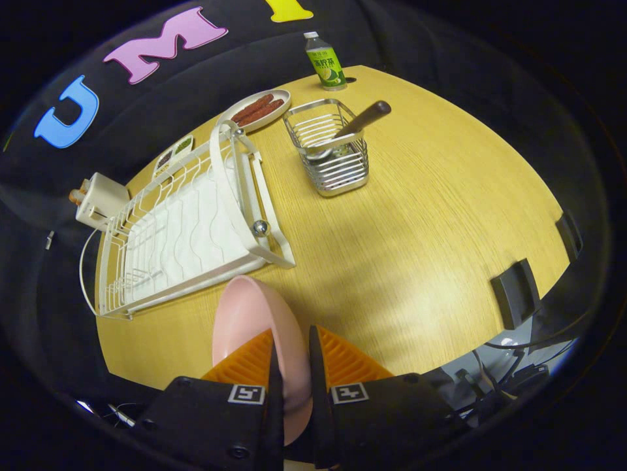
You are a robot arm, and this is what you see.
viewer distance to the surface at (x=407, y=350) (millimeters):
163
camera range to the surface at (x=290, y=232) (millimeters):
259
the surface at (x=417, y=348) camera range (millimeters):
161
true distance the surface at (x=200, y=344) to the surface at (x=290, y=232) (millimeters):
217
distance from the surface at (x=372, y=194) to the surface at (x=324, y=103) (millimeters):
140
